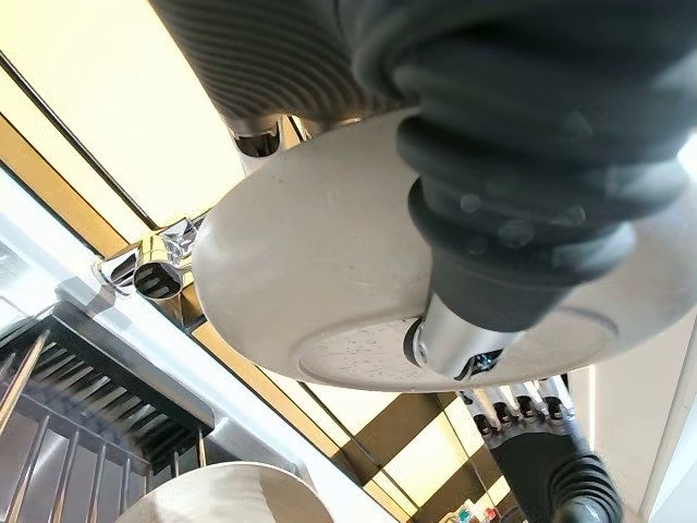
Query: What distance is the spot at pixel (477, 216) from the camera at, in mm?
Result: 57 millimeters
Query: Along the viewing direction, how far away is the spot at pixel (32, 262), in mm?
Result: 339 millimeters
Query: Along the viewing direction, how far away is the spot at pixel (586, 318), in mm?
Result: 110 millimeters
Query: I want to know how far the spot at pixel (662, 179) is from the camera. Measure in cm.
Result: 5.1 centimeters
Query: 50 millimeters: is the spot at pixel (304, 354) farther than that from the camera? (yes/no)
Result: Yes
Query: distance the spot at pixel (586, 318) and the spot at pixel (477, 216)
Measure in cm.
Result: 7.9 centimeters
